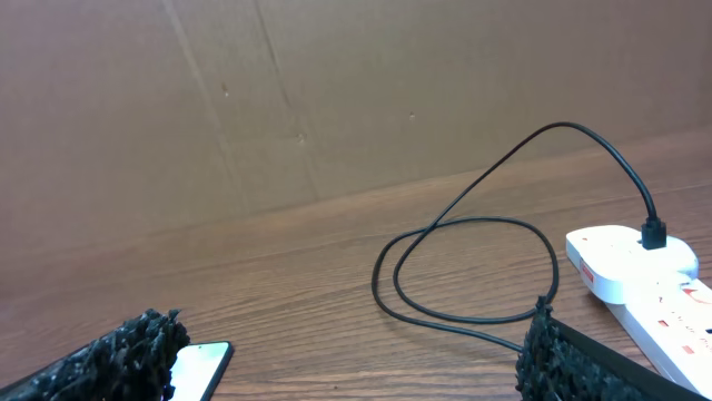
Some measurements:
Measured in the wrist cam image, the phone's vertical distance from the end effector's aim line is 9.0 inches down.
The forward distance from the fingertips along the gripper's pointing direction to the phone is 7.5 inches.
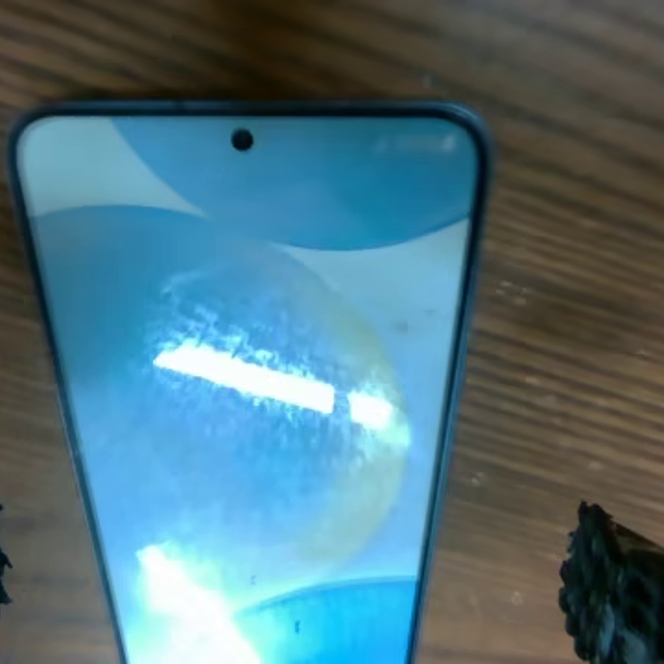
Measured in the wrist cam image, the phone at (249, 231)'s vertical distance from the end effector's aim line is 1.7 inches up.
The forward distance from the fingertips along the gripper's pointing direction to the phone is 0.9 inches.
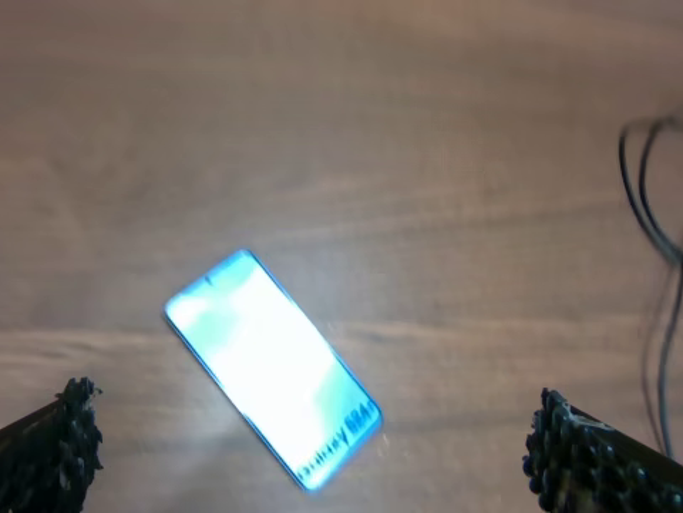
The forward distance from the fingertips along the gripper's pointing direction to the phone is 7.4 inches.
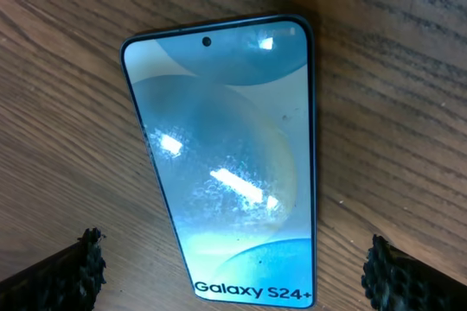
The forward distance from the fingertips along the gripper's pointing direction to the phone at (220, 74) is 1.5 inches.
